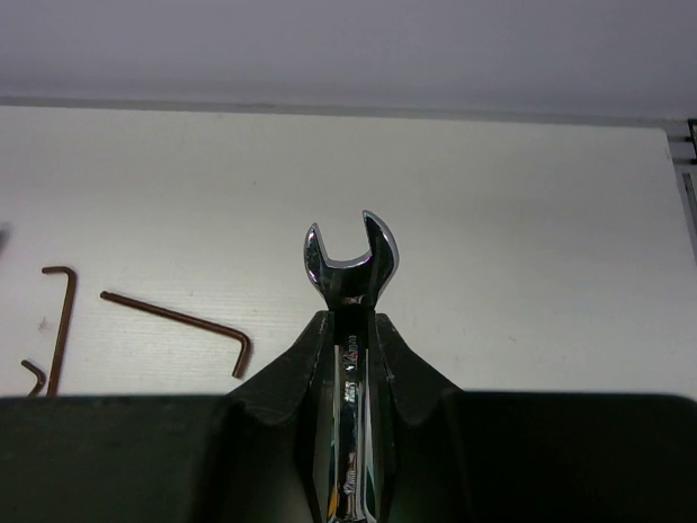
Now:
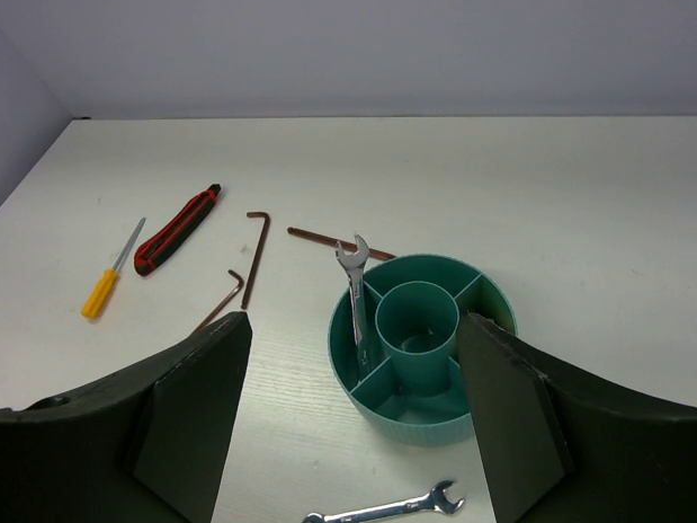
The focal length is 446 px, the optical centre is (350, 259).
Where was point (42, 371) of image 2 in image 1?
out of view
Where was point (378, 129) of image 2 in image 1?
[214, 131]
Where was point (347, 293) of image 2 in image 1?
hidden
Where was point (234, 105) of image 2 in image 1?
[8, 86]
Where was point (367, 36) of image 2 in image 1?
[178, 11]
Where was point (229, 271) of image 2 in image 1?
[23, 361]
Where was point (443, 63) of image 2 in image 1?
[288, 50]
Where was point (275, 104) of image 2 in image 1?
[69, 88]
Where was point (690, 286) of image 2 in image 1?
[562, 353]
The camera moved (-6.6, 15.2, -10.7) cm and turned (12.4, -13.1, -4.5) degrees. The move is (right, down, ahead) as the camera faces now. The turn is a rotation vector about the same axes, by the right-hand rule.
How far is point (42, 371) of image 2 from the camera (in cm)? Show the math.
Same point in image 1: out of view, so can't triangulate
Estimated depth ~ 51.3 cm
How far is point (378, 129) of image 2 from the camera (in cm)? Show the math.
Same point in image 1: (214, 131)
Lens distortion: small
Without the rotation = (214, 131) rotated by (-12.4, 13.1, 4.5) degrees = (329, 228)
Parallax in y = 228 - 129 = 99 px
Pixels from centre = 228 - 259 = -31 px
Depth = (focal length * move down - pixels from centre * move ahead) / parallax = (446 * 15.2 - (-31) * (-10.7)) / 99 = (6779.2 - 331.7) / 99 = 6447.5 / 99 = 65.1 cm
